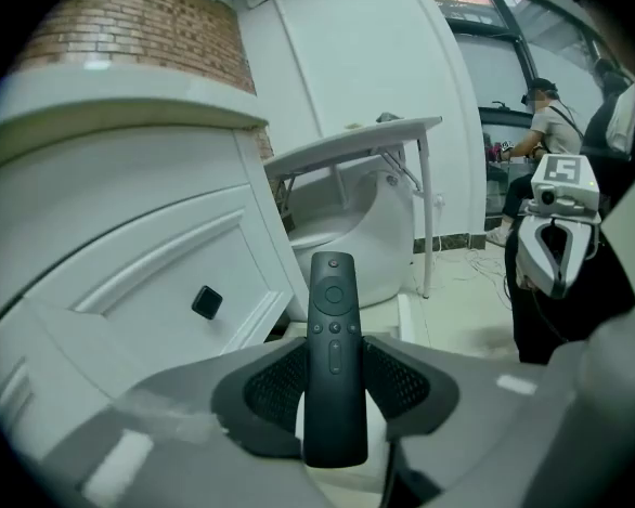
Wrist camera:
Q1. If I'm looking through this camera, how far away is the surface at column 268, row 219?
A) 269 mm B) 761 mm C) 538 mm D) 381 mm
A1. A

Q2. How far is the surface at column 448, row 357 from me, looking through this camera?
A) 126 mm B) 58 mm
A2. B

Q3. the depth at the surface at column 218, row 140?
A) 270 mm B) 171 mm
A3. B

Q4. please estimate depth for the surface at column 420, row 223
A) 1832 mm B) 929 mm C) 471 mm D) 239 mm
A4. B

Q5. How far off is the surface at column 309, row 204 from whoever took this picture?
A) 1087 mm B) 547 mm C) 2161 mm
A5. A

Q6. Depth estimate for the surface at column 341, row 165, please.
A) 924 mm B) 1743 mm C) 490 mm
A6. A

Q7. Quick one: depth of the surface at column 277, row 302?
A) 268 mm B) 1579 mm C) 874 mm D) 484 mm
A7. A

